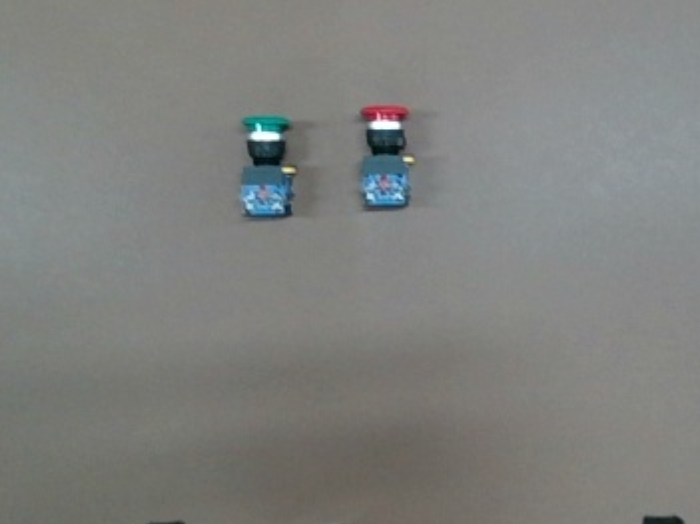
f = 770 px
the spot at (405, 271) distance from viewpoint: 24.7in
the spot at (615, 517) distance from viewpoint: 23.7in
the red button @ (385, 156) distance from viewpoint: 23.7in
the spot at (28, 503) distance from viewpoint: 27.6in
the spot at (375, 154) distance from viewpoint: 24.2in
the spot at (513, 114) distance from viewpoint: 23.8in
